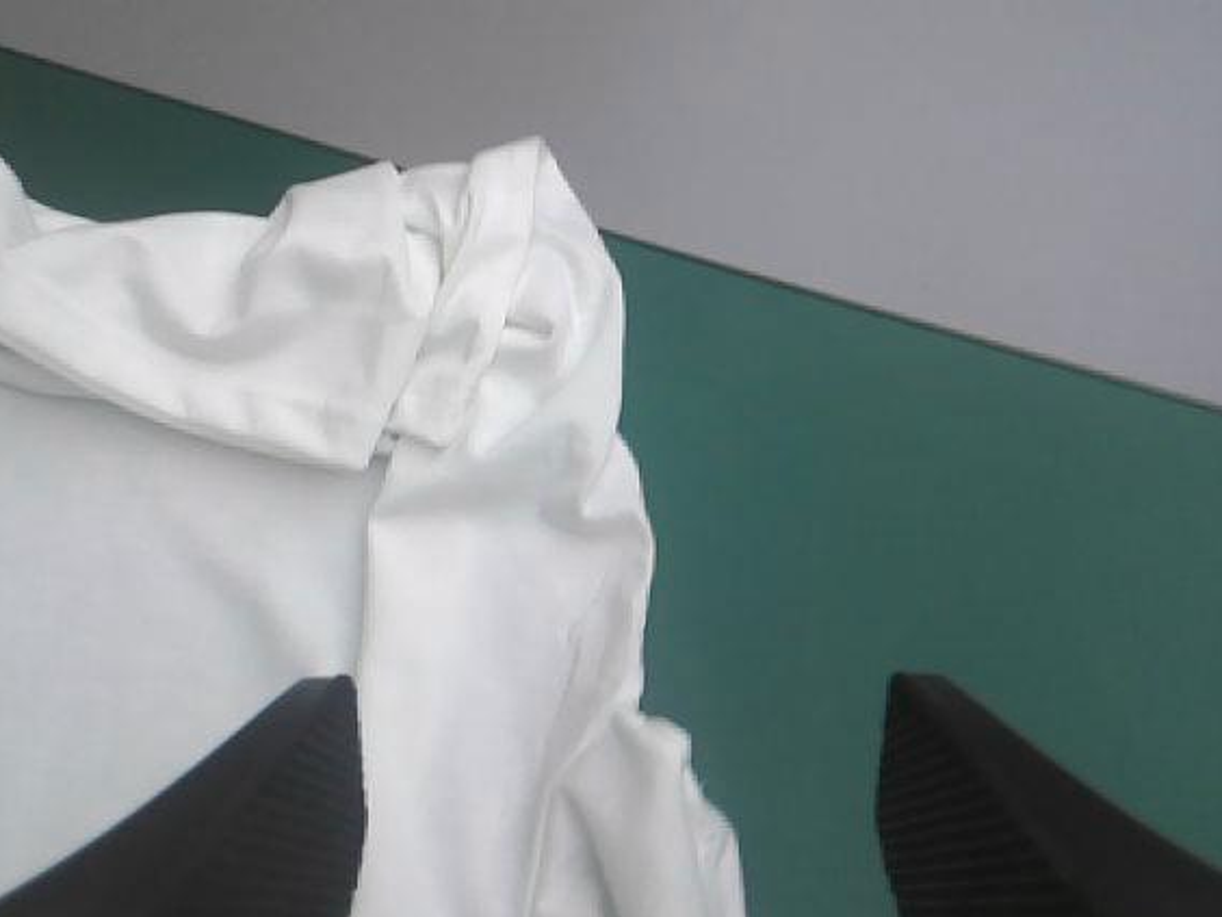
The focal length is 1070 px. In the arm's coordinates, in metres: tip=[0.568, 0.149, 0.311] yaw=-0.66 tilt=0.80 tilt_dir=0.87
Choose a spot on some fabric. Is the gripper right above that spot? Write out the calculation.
Fabric: pixel (250, 454)
Going straight down, the gripper lands at: (569, 884)
Offset right in the image: about -0.110 m
Offset up in the image: about 0.130 m
Image right, in the arm's axes = (cos(yaw), sin(yaw)) = (cos(-0.66), sin(-0.66)) = (0.790, -0.613)
Image up, in the arm's axes = (-sin(yaw), cos(yaw)) = (0.613, 0.790)
Move = offset right * image right + offset up * image up = -0.110 * (0.790, -0.613) + 0.130 * (0.613, 0.790) = (-0.007, 0.170) m
New position = tip + move = (0.568, 0.149) + (-0.007, 0.170) = (0.561, 0.319) m
Length of the move = sqrt((-0.007)^2 + 0.170^2) = 0.170 m
Lined up (within 0.02 m)? 0.170 >= 0.02, so no
